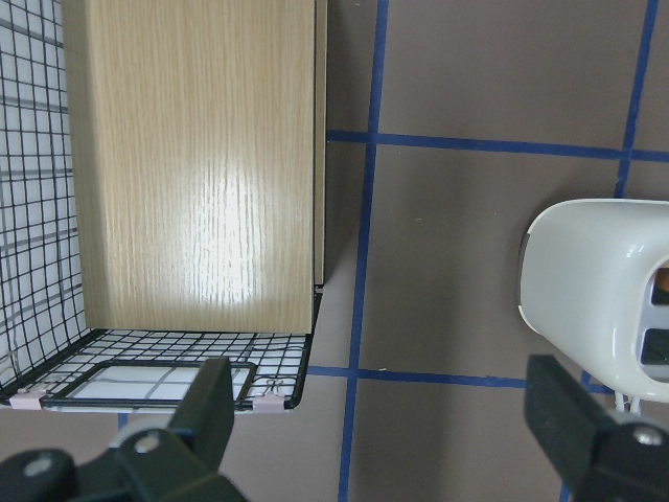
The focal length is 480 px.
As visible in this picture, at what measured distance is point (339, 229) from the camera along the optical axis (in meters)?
0.470

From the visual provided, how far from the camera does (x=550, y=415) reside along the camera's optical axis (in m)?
0.127

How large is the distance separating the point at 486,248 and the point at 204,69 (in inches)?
11.89

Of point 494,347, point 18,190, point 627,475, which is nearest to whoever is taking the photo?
point 627,475

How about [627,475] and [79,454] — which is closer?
[627,475]

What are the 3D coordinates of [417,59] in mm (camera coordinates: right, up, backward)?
(74, 180, -455)

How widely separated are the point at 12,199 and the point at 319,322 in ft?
0.919

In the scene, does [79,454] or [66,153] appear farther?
[79,454]

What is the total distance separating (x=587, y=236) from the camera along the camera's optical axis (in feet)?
1.180

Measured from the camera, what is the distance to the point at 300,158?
0.401 m

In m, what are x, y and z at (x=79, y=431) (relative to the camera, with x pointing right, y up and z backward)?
(-0.268, -0.187, -0.498)

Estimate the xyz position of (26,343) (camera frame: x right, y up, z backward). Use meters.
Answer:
(-0.248, -0.074, -0.382)

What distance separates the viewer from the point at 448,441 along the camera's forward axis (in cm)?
49.9

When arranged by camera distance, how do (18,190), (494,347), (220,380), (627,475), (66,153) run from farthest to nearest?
(494,347) → (66,153) → (18,190) → (220,380) → (627,475)

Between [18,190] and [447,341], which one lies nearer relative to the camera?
[18,190]

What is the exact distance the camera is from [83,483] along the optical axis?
97 millimetres

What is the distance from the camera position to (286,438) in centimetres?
50.0

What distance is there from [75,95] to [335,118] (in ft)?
0.720

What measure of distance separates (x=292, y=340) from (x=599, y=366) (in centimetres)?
24.0

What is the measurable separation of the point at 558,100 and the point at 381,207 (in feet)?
0.642

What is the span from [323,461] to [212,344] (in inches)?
7.51

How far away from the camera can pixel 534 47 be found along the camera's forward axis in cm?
45.3

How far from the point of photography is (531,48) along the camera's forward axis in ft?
1.488
